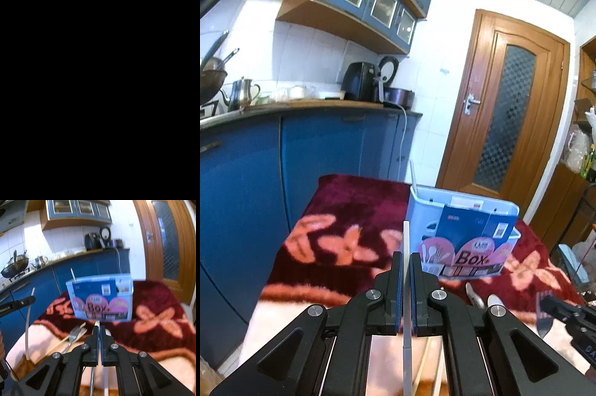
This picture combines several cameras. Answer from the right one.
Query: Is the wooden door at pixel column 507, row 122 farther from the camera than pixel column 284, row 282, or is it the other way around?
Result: The wooden door at pixel column 507, row 122.
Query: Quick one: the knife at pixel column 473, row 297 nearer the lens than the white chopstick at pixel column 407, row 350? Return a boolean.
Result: False
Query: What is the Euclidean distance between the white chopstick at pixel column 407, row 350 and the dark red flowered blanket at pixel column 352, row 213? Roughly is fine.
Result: 30 centimeters.
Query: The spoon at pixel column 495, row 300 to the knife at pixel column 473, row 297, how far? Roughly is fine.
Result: 3 centimeters.
